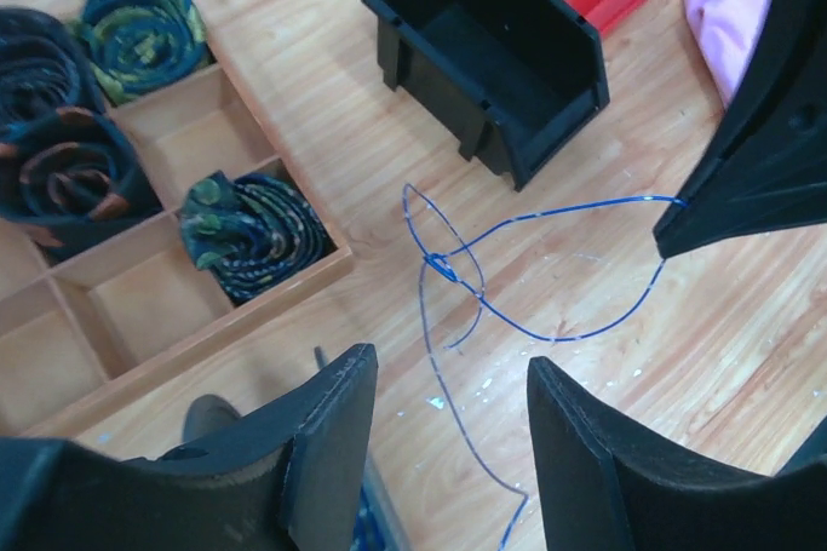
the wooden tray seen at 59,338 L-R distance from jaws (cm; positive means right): -27.8
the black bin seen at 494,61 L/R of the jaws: right
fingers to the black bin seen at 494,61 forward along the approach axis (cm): 38.4
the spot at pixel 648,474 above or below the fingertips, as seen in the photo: below
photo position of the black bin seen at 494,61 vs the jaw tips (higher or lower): higher
